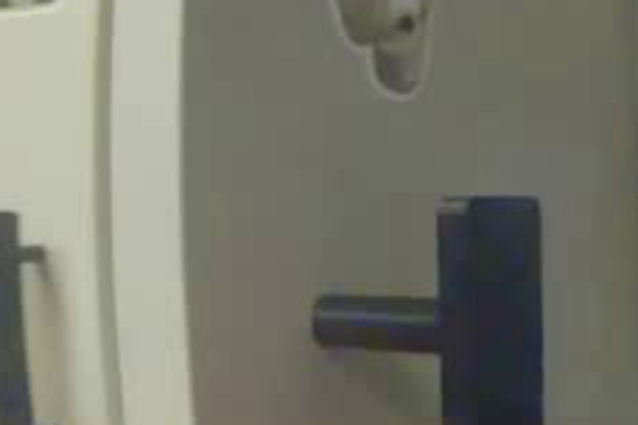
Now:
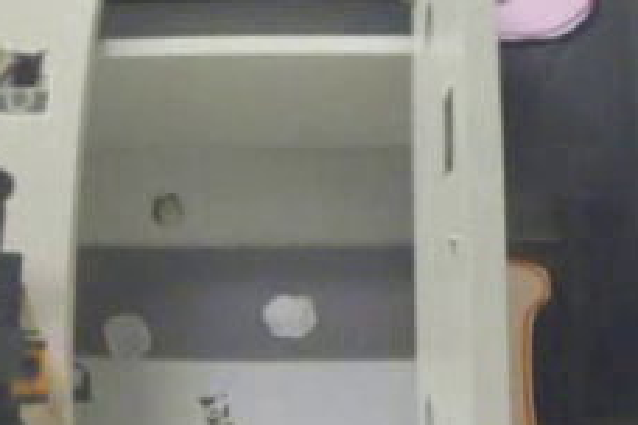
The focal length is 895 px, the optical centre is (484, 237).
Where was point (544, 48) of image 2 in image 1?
out of view
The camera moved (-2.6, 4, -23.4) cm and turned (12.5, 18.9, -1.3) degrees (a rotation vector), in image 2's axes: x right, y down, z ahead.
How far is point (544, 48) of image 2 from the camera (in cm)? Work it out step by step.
Match in image 1: out of view, so can't triangulate
Estimated depth ≈ 103.2 cm
